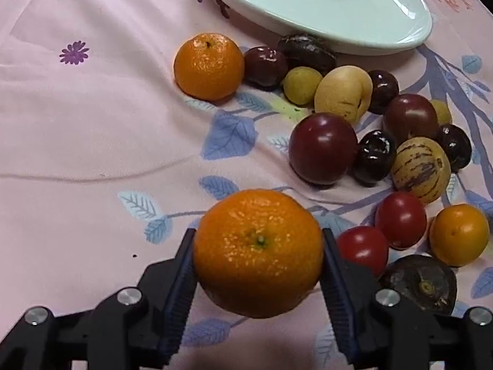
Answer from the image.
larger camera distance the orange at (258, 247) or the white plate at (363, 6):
the white plate
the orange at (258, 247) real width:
0.042 metres
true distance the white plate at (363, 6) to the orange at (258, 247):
0.318 metres
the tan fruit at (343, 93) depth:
0.189 metres
